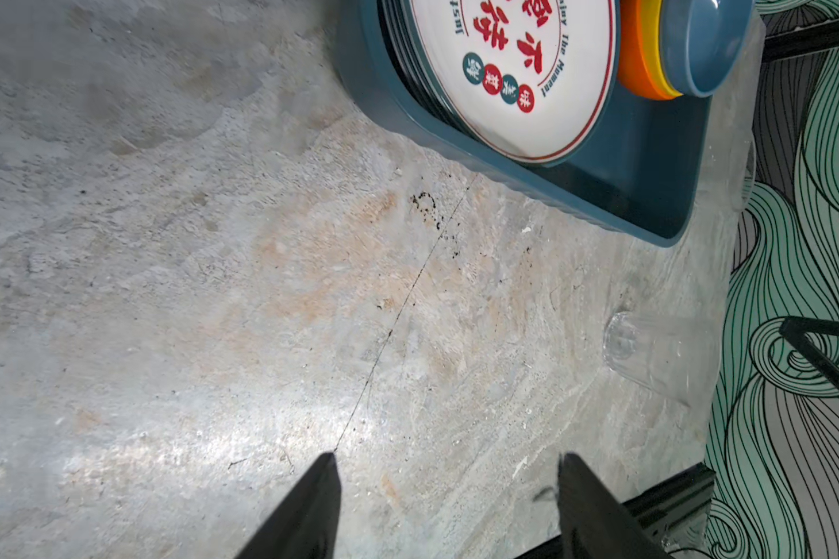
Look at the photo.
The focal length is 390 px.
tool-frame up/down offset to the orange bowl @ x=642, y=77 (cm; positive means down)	-6
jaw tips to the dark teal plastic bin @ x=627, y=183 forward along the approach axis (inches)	13
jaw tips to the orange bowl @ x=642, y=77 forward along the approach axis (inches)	12
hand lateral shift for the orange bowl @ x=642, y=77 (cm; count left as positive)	-17
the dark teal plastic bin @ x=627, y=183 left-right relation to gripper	right
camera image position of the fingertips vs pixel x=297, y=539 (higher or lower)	higher
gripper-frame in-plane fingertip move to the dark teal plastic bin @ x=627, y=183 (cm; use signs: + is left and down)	[-19, 4]
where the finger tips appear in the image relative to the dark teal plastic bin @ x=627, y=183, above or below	below
